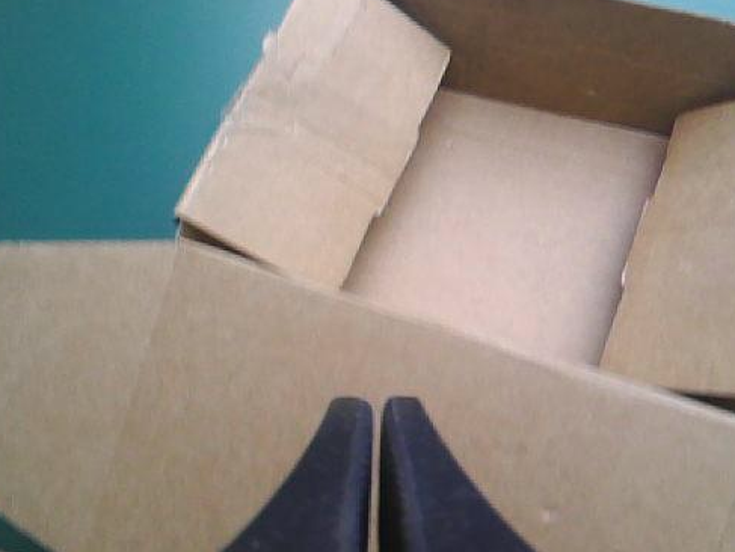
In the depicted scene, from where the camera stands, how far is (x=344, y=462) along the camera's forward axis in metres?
0.096

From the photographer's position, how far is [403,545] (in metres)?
0.083

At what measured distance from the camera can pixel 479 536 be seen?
0.081 meters

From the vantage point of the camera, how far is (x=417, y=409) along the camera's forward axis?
0.114m

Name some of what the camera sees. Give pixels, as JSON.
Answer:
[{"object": "open tray", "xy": [512, 222]}]

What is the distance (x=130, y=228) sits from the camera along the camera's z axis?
46.2cm

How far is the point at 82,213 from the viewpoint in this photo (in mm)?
468
